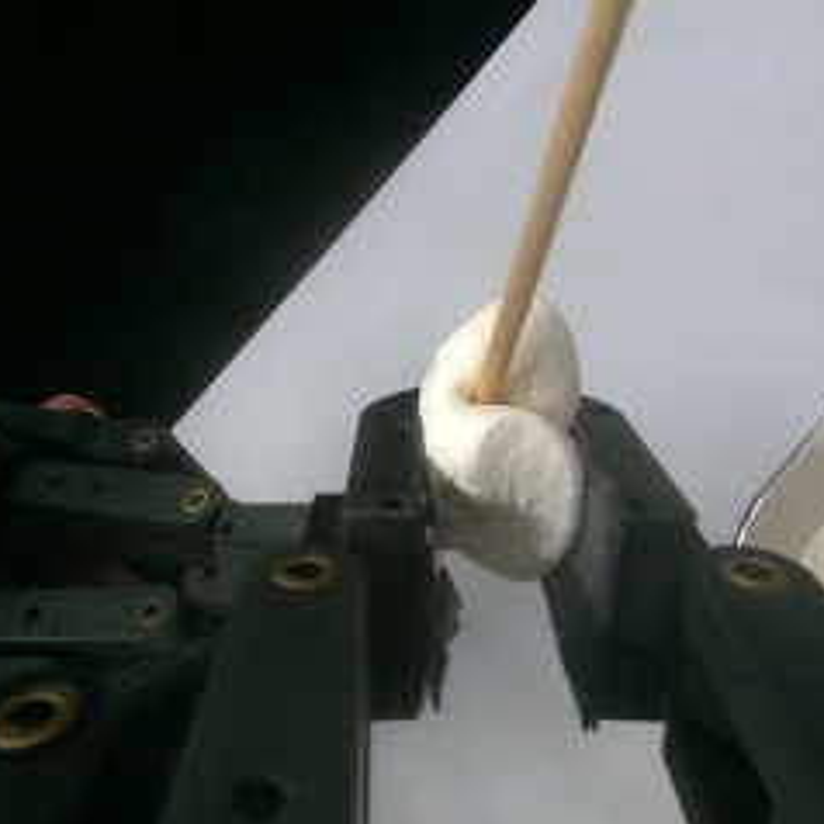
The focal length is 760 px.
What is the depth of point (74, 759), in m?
0.052
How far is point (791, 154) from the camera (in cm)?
25.6
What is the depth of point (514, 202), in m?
0.351
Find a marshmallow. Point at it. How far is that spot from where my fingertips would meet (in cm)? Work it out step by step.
Where the fingertips would meet: at (470, 459), depth: about 11.2 cm
Marshmallow: at (500, 451), depth: about 9.0 cm
Forward = object depth - fingertip depth = 9.0 - 11.2 = -2.2 cm
Right of the fingertips: about 0.2 cm
Down from the fingertips: about -0.2 cm
Total distance = sqrt(forward^2 + right^2 + down^2) = sqrt((-2.2)^2 + 0.2^2 + (-0.2)^2) = 2.2 cm
